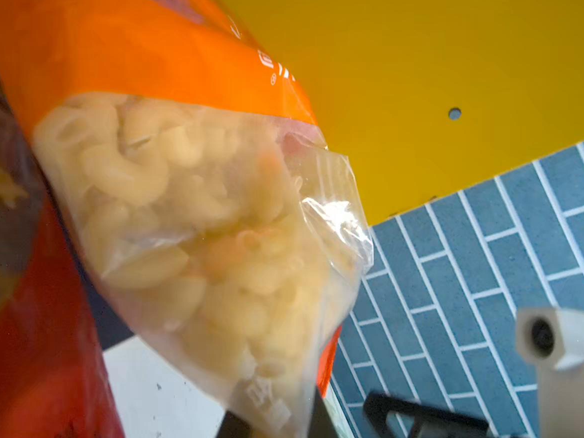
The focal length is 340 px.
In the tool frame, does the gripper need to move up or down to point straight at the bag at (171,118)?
up

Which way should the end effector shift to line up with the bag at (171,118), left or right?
left

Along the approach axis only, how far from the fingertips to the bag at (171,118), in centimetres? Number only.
4

